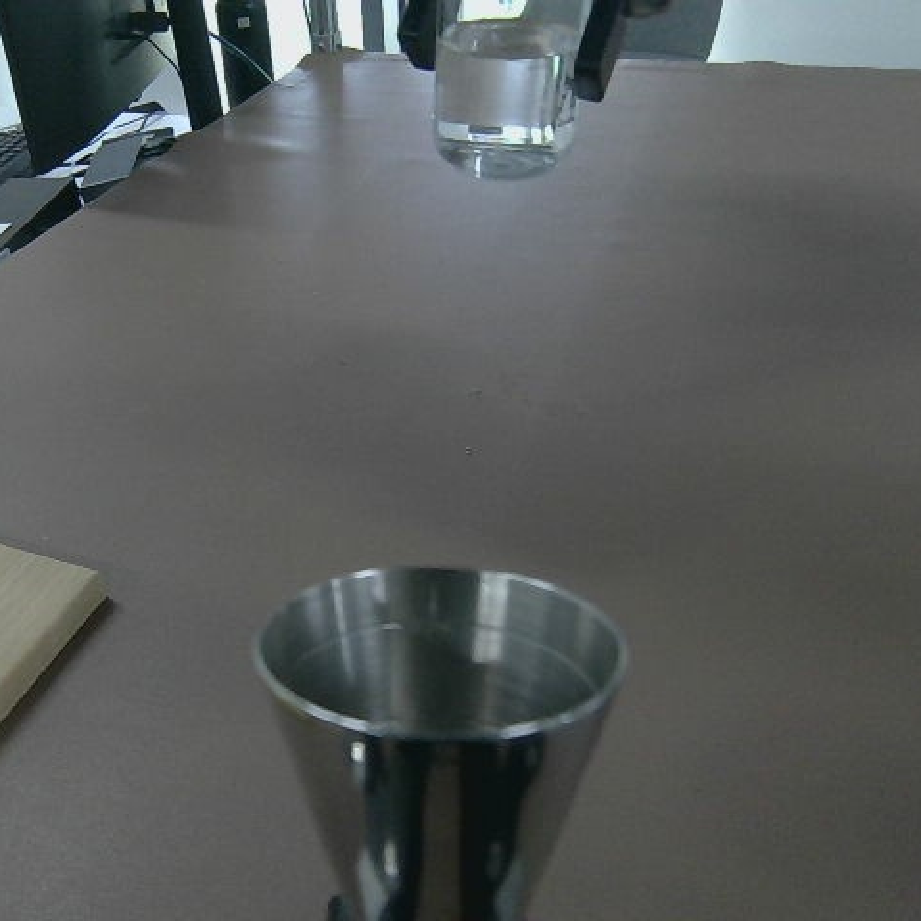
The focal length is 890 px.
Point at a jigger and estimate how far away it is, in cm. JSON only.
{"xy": [442, 695], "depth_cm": 15.3}
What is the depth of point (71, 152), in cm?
87.8
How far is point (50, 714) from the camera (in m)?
0.379
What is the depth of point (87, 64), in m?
0.906
